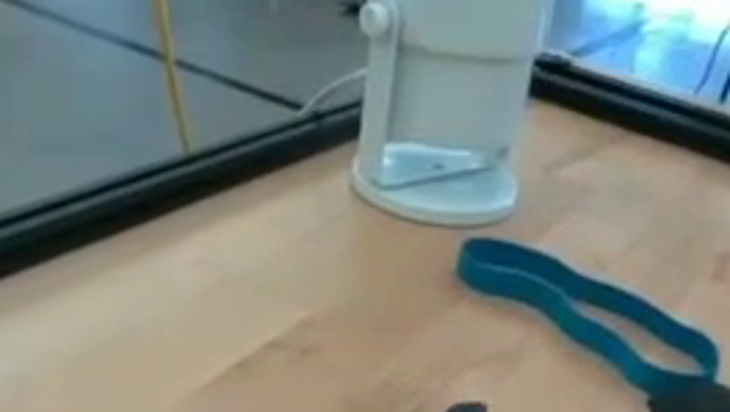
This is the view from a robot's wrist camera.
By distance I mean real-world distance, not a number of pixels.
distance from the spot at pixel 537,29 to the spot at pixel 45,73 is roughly 2.766m
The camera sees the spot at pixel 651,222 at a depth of 0.575m.
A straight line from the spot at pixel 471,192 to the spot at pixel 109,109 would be 2.437m long.
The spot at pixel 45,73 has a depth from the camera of 3.048m.
